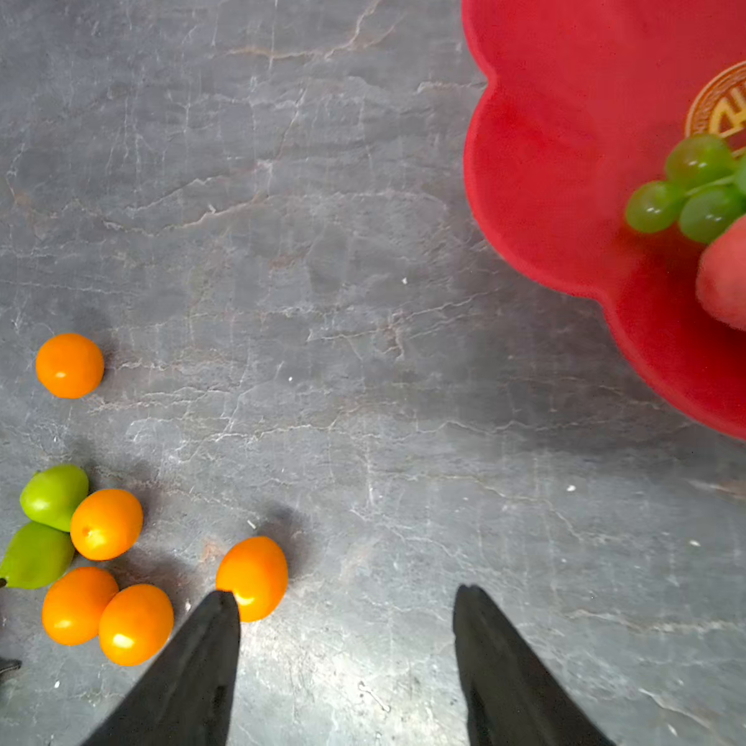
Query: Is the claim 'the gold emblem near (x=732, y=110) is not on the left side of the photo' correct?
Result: yes
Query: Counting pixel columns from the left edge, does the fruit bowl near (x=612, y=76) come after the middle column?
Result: yes
